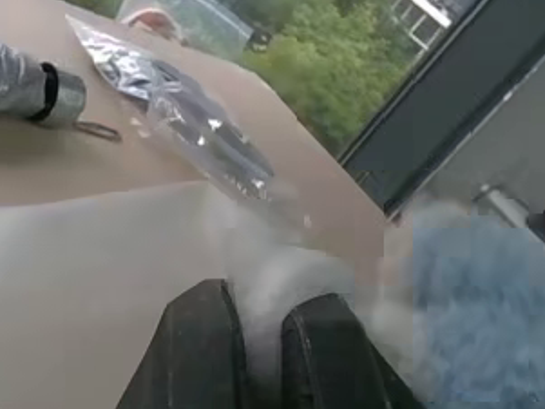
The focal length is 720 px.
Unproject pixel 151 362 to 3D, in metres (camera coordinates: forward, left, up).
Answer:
(0.074, 0.013, -0.017)

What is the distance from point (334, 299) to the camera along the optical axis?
8.5 cm

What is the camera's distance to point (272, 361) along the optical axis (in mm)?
81

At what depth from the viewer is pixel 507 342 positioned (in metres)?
0.09

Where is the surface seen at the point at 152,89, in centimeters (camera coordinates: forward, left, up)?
(56.9, 9.5, 9.0)

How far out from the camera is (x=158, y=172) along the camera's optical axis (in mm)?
494

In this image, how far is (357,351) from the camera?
76 mm

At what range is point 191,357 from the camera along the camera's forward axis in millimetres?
74

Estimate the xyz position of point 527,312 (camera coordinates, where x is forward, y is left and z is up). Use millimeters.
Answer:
(99, -33, -14)

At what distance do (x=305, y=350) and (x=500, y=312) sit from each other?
1.36 inches

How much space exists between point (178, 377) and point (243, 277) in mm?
23

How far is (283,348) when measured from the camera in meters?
0.08

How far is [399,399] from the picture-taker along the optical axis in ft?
0.23

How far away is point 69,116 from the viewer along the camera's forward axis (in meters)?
0.44

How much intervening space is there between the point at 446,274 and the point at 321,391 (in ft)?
0.13
